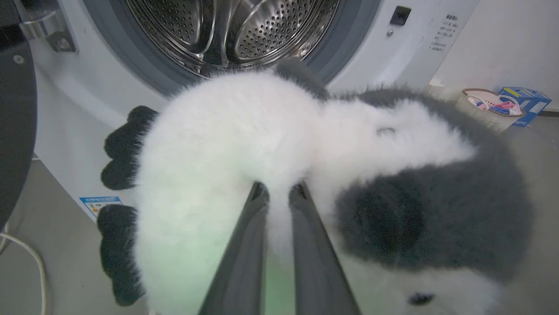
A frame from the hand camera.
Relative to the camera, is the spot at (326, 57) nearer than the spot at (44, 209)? yes
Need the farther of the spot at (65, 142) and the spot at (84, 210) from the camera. the spot at (84, 210)
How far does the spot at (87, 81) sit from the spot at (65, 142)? 107mm
